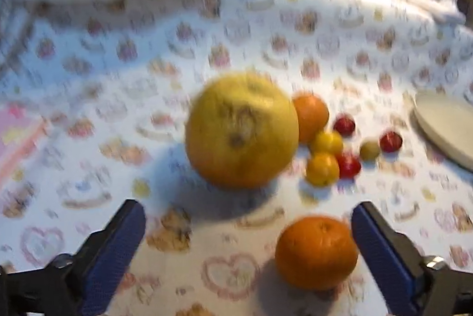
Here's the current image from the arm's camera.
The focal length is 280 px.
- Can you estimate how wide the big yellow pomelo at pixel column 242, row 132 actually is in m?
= 0.082
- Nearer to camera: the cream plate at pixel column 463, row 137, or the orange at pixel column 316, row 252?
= orange
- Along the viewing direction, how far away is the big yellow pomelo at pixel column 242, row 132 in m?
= 0.175
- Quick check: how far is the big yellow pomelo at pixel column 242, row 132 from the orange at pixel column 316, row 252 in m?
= 0.085
